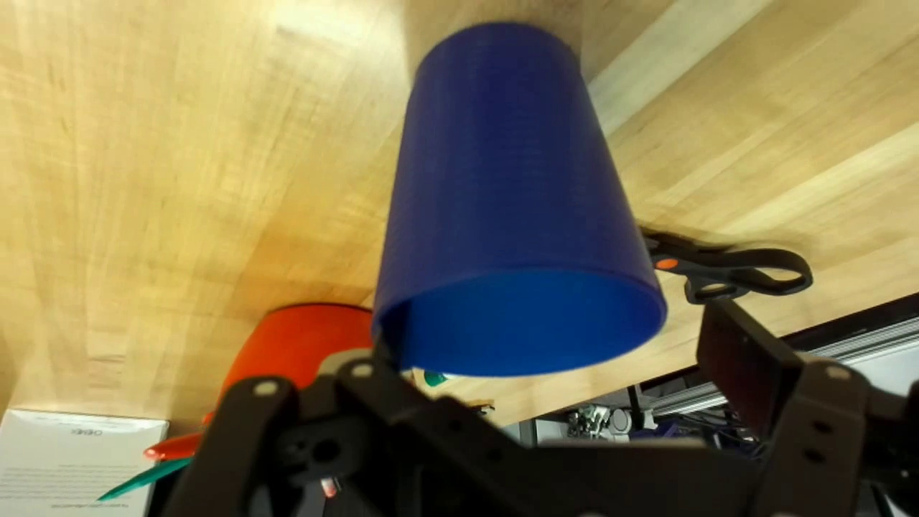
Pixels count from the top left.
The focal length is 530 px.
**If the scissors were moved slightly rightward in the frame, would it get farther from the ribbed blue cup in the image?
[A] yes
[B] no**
[A] yes

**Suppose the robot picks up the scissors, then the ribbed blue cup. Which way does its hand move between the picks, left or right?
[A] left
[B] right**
[A] left

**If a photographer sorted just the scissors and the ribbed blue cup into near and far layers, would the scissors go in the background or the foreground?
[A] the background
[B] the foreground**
[A] the background

